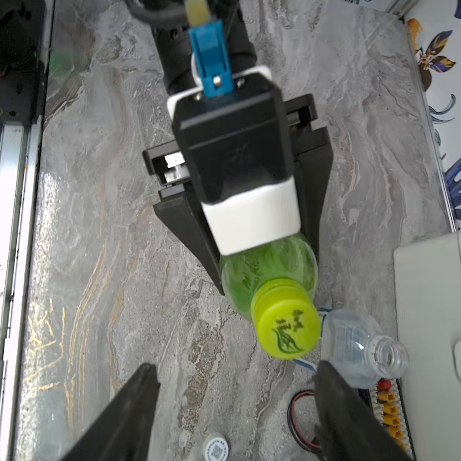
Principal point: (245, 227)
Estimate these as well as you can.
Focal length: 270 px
Report the 3D vector pointing from the gripper's fingertips to the green bottle. Axes: x forward, y right, z up. Units: centimetres.
(3.8, 2.2, 2.0)

